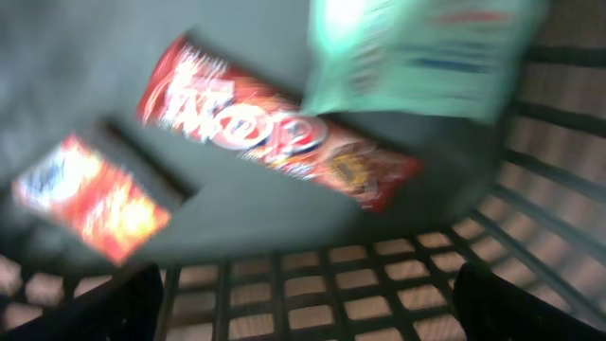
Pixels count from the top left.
The left/right gap between the gripper fingers and the packet located at 206,100 measures 0.056 metres left.
The remaining forward travel before the fingers are even with the packet located at 206,100 is 0.105 metres.
As shown by the wrist cam, the gripper reaches the packet located at 206,100 in aim by moving up.
